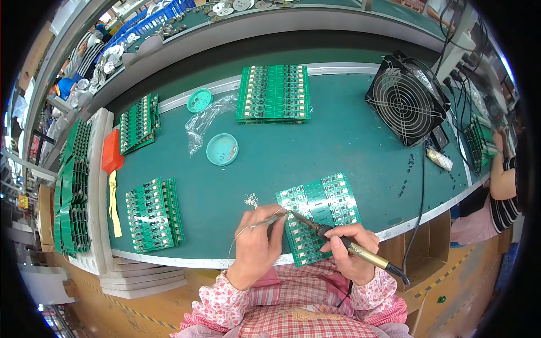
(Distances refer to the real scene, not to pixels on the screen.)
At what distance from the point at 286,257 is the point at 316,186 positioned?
138 millimetres

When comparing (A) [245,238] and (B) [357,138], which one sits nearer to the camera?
(A) [245,238]

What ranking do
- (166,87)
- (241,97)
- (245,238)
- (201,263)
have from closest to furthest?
(245,238) → (201,263) → (241,97) → (166,87)

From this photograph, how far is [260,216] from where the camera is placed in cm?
23.0

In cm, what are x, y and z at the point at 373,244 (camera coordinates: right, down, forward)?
(14.7, 9.8, 18.7)

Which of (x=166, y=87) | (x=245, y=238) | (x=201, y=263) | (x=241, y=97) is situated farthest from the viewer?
(x=166, y=87)

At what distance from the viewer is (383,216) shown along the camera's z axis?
269 mm

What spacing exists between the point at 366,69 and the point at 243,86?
326mm

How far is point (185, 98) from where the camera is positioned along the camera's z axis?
1.271 ft

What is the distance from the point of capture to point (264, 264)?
23.0 cm

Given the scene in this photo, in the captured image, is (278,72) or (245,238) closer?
(245,238)

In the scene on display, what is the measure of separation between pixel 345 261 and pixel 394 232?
0.513 ft

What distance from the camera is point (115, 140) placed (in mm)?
373

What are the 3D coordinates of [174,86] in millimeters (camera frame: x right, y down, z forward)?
(-264, -249, 407)

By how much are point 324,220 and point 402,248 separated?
53.9 cm

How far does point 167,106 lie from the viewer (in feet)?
1.286

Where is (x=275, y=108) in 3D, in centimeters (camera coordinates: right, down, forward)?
(1.8, -12.1, 31.5)

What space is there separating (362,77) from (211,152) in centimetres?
40.9

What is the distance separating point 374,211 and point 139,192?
1.612ft

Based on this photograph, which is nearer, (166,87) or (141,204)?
(141,204)

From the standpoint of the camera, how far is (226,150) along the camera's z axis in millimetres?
338

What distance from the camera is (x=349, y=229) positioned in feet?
0.667

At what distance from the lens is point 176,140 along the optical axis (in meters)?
0.365
